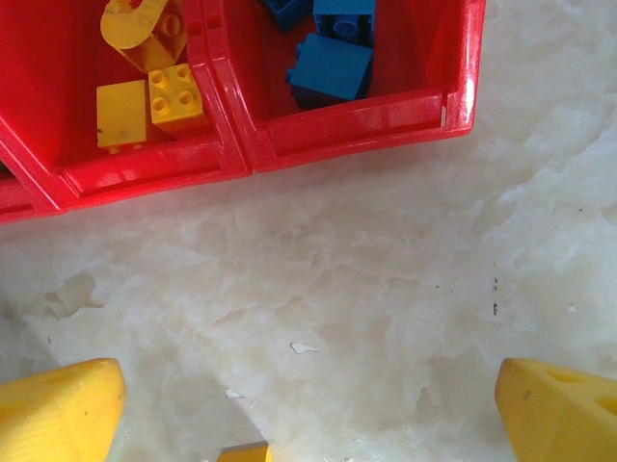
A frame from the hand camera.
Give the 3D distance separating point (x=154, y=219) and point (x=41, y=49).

The vector from point (x=154, y=219) to point (x=41, y=49) has a length of 11.7 cm.

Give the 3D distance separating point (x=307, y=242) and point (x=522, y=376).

The vector from point (x=307, y=242) to point (x=522, y=376) has a length of 16.1 cm.

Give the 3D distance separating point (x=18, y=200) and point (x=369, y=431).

The vector from point (x=18, y=200) to point (x=369, y=431) has a length of 25.2 cm.

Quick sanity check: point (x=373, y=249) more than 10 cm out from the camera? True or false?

true

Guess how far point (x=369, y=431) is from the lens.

Relative to the camera, point (x=369, y=431) sits at a depth of 21.7 cm.

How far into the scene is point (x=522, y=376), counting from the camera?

The camera is separated from point (x=522, y=376) by 8.4 cm.

